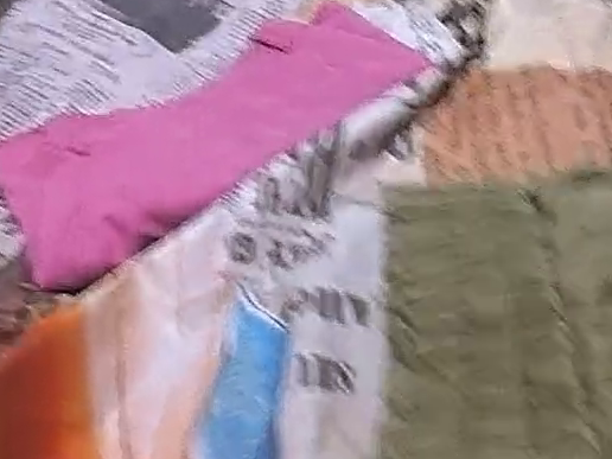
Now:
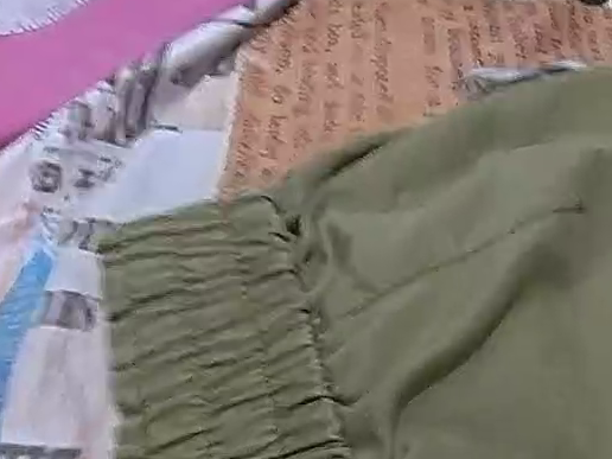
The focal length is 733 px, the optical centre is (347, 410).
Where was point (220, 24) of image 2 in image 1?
[387, 102]
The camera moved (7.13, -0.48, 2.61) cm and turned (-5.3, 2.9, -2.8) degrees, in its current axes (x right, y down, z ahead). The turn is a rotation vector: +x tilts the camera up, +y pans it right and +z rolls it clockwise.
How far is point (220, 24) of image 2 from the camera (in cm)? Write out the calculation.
Same point in image 1: (387, 102)
Lens distortion: too large to triangulate
Depth ~ 30.6 cm
